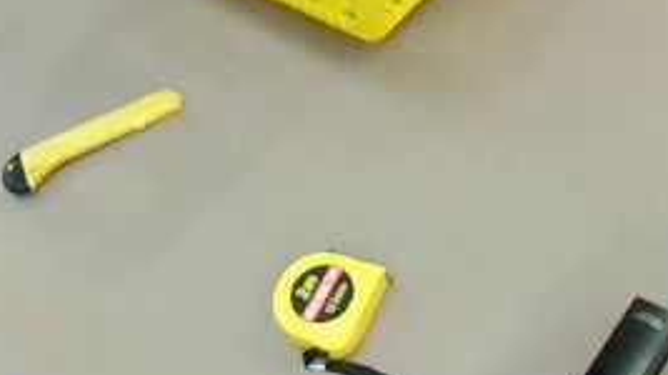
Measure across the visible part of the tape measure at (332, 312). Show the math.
True span ≈ 7.2 cm
Edge pixels: (326, 254), (340, 373)
Span in pixels = sqrt((340 - 326)^2 + (373 - 254)^2) = 120 px
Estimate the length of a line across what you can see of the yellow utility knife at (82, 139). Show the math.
True span ≈ 14.3 cm
Edge pixels: (3, 184), (171, 90)
Span in pixels = sqrt((171 - 3)^2 + (184 - 90)^2) = 193 px
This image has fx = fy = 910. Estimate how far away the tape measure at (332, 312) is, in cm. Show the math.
Depth = focal length * true span / span in pixels = 910 * 7.2 / 120 = 54.6 cm
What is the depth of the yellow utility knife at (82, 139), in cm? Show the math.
Depth = focal length * true span / span in pixels = 910 * 14.3 / 193 = 67.4 cm
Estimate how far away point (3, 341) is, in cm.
58.4
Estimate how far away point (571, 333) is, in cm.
51.0
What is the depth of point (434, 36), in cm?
64.2
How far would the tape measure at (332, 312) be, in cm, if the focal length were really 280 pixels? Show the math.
Depth = focal length * true span / span in pixels = 280 * 7.2 / 120 = 16.8 cm
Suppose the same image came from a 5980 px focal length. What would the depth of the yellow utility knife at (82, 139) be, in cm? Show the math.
Depth = focal length * true span / span in pixels = 5980 * 14.3 / 193 = 443.1 cm
